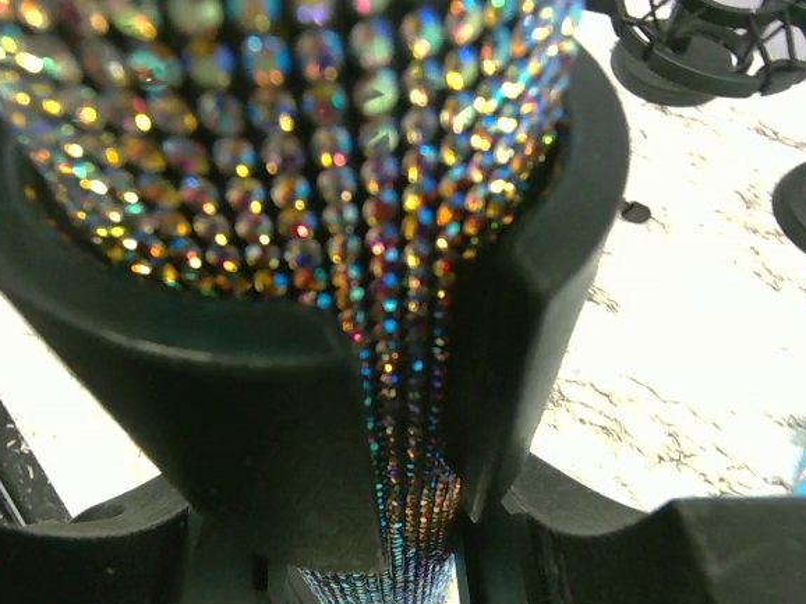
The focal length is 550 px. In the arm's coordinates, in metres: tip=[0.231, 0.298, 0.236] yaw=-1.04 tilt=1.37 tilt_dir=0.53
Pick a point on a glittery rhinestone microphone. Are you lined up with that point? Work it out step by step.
Glittery rhinestone microphone: at (325, 154)
Spot straight below the gripper: (394, 539)
Offset right in the picture ≈ 0.002 m
Offset up in the picture ≈ -0.020 m, after correcting for the viewing angle (in raw pixels, the point is above the landing spot)
Picture right, in the arm's axes = (cos(yaw), sin(yaw)) = (cos(-1.04), sin(-1.04)) = (0.506, -0.862)
Picture up, in the arm's axes = (-sin(yaw), cos(yaw)) = (0.862, 0.506)
Move = offset right × picture right + offset up × picture up = 0.002 × (0.506, -0.862) + (-0.020) × (0.862, 0.506) = (-0.016, -0.012) m
New position = tip + move = (0.231, 0.298) + (-0.016, -0.012) = (0.215, 0.286) m
Distance to move = √((-0.016)² + (-0.012)²) = 0.02000 m
Lined up (within 0.02 m)? 0.02000 ≥ 0.02, so no
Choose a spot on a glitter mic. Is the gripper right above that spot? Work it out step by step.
Glitter mic: at (260, 189)
Spot straight below the gripper: (394, 539)
Offset right in the picture ≈ -0.003 m
Offset up in the picture ≈ -0.021 m, after correcting for the viewing angle (in raw pixels, the point is above the landing spot)
Picture right, in the arm's axes = (cos(yaw), sin(yaw)) = (cos(-1.04), sin(-1.04)) = (0.506, -0.862)
Picture up, in the arm's axes = (-sin(yaw), cos(yaw)) = (0.862, 0.506)
Move = offset right × picture right + offset up × picture up = -0.003 × (0.506, -0.862) + (-0.021) × (0.862, 0.506) = (-0.020, -0.008) m
New position = tip + move = (0.231, 0.298) + (-0.020, -0.008) = (0.211, 0.290) m
Distance to move = √((-0.020)² + (-0.008)²) = 0.022 m
Lined up (within 0.02 m)? 0.022 ≥ 0.02, so no
